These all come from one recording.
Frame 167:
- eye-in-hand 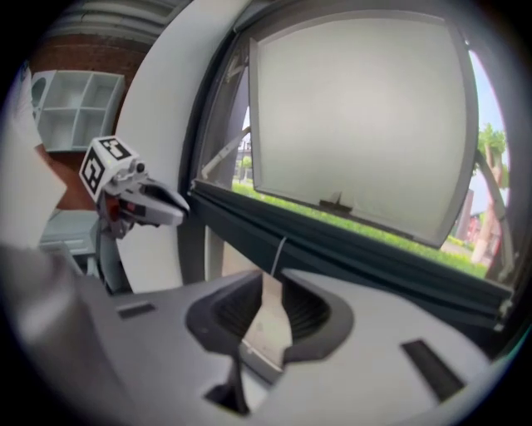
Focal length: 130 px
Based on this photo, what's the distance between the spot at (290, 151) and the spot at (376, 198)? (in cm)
about 35.8 centimeters

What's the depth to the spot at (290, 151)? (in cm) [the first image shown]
about 47.8 centimeters

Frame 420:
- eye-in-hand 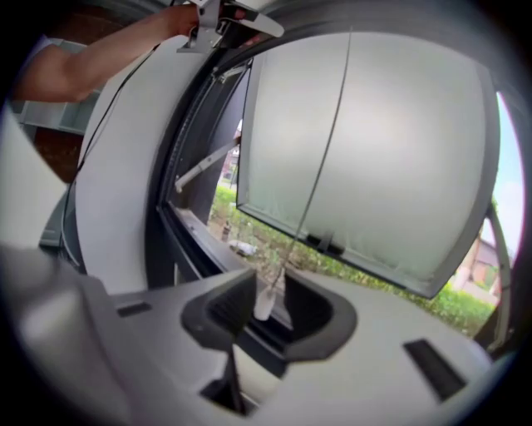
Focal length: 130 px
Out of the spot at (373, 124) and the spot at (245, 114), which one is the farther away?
the spot at (245, 114)

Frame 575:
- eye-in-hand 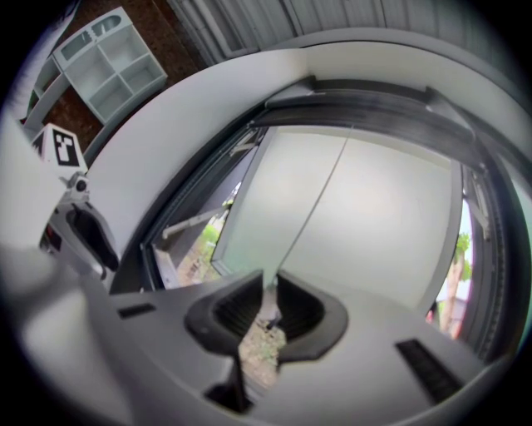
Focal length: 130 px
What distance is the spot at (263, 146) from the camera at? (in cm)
about 55.6 centimeters

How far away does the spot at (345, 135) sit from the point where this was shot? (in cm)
about 39.9 centimeters

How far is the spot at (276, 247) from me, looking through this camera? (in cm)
about 44.8 centimeters

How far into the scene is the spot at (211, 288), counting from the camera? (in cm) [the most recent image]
about 5.9 centimeters

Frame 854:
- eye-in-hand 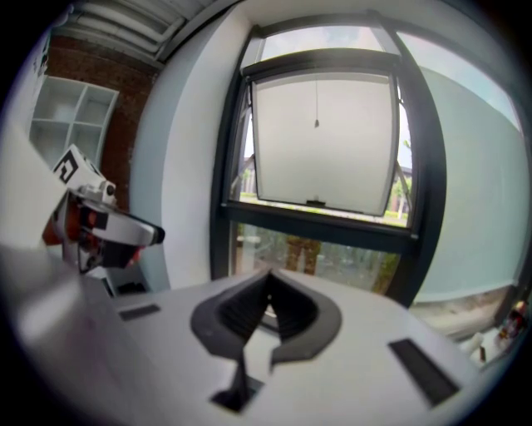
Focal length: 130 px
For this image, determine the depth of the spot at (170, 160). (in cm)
about 38.4 centimeters

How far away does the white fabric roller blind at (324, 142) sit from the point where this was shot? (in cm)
about 59.9 centimeters

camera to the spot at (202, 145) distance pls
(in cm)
about 49.9 centimeters

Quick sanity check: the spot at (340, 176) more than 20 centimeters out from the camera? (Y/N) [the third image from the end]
Y

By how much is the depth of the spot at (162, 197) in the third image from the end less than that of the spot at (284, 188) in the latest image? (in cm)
50.4 centimeters

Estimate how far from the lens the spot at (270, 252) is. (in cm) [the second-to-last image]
about 45.5 centimeters

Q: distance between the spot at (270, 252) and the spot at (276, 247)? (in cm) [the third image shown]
about 3.1 centimeters

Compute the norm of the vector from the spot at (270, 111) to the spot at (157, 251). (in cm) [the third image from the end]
about 66.0 centimeters

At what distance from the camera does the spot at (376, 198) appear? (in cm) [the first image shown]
about 32.9 centimeters

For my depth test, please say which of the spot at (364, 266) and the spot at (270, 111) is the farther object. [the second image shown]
the spot at (270, 111)

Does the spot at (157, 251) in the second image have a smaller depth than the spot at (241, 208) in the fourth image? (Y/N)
Y

